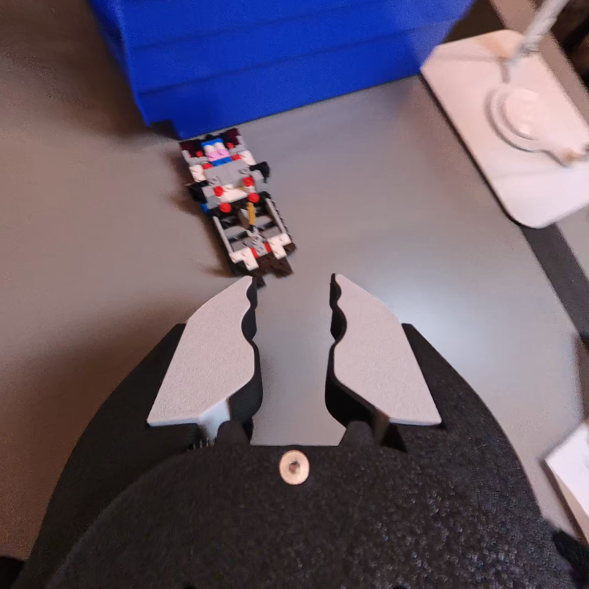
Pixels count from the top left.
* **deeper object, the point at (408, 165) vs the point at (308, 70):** The point at (408, 165).
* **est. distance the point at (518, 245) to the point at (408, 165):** 13.6 centimeters.
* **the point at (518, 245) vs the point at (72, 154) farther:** The point at (518, 245).
